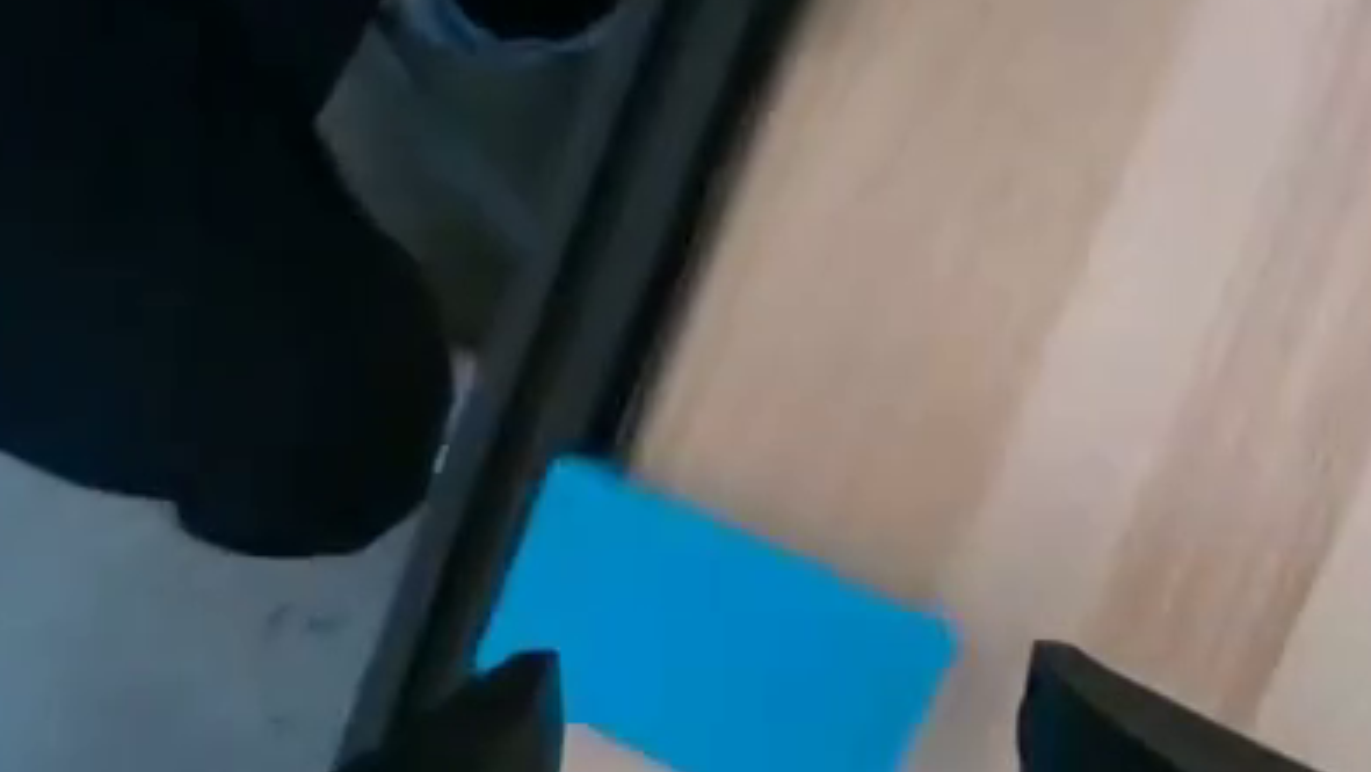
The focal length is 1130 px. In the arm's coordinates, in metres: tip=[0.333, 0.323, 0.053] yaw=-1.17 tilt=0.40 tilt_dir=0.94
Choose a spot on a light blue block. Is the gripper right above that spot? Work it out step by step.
Light blue block: at (749, 669)
Where the gripper would land: (844, 635)
Error right in the picture ≈ -0.013 m
Error up in the picture ≈ -0.005 m
Picture right, in the arm's axes = (cos(yaw), sin(yaw)) = (cos(-1.17), sin(-1.17)) = (0.390, -0.921)
Picture up, in the arm's axes = (-sin(yaw), cos(yaw)) = (0.921, 0.390)
Move = error right × picture right + error up × picture up = -0.013 × (0.390, -0.921) + (-0.005) × (0.921, 0.390) = (-0.010, 0.010) m
Target = tip + move = (0.333, 0.323) + (-0.010, 0.010) = (0.323, 0.333) m
Length of the move = √((-0.010)² + 0.010²) = 0.014 m
Lined up (within 0.02 m)? 0.014 < 0.02, so yes
